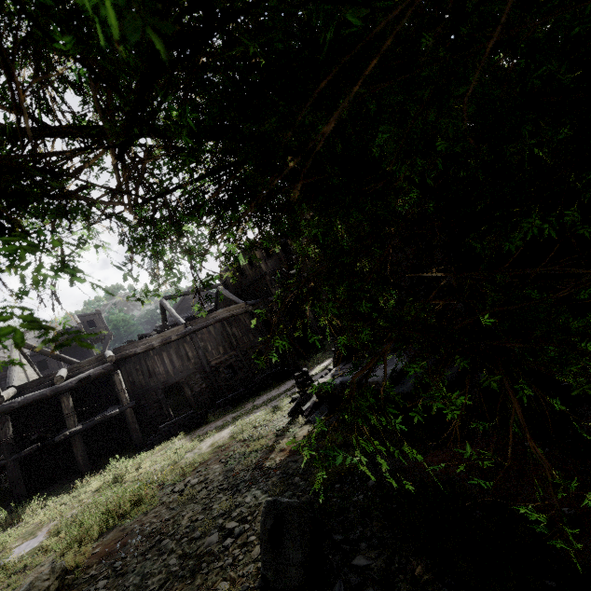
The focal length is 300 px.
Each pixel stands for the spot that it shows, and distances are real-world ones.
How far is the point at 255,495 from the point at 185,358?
14183mm

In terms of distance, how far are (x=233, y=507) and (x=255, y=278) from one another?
20.2 metres

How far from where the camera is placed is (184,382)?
18.9m

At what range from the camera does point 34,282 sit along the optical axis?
1.78 feet

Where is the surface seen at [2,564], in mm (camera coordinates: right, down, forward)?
(-7694, 7068, 7795)

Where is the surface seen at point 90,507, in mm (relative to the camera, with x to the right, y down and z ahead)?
(-6359, 6602, 9238)

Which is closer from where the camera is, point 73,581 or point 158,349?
point 73,581

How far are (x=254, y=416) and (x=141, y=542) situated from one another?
6.48 m

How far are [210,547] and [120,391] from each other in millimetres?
12381

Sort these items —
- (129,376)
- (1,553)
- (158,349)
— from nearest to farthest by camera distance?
1. (1,553)
2. (129,376)
3. (158,349)

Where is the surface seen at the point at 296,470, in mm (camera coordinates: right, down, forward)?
(27, 4278, 7277)

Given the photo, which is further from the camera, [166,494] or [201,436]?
[201,436]

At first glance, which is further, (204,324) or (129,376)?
(204,324)

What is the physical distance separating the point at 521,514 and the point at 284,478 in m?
4.74

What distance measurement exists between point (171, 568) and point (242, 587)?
6.18 feet

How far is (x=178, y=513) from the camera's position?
23.8 feet

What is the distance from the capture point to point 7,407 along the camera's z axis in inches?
523

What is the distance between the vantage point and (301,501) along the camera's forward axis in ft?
19.7

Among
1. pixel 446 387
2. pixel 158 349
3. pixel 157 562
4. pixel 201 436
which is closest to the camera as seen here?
pixel 157 562

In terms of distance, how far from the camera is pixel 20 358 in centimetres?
1916

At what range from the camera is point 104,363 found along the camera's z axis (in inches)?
678

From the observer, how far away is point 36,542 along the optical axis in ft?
27.3

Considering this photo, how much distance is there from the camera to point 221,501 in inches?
280
